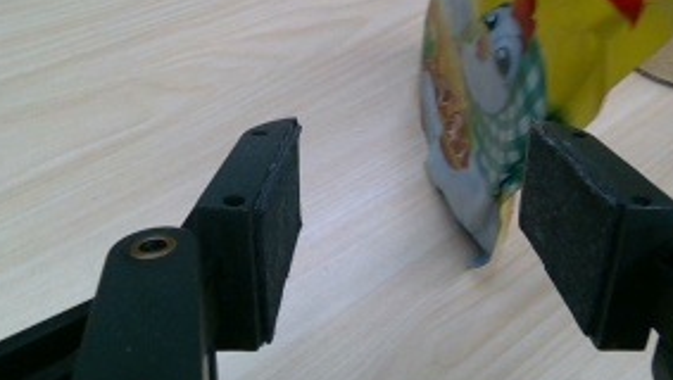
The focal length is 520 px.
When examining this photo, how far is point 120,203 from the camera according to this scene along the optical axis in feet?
0.698

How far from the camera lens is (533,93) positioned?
0.435 feet

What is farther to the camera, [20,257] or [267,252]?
[20,257]

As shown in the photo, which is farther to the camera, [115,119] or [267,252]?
[115,119]

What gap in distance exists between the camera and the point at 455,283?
19.3cm

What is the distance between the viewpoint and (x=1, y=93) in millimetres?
247

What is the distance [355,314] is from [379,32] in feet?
0.531

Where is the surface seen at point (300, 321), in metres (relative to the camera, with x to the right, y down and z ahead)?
(-0.012, 0.046, 0.185)

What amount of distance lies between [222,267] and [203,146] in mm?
158

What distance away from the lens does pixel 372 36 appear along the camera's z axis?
27.7cm

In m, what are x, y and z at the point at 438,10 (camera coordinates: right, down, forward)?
(0.040, -0.071, 0.198)

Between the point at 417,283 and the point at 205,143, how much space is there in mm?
110

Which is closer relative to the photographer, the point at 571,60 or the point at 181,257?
the point at 181,257

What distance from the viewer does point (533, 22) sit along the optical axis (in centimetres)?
13.0

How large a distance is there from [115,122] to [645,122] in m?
0.252

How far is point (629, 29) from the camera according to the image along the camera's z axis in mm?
104

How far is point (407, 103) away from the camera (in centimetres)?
24.8

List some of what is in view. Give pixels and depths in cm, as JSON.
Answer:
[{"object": "pouch", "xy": [541, 8], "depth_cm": 12.7}]
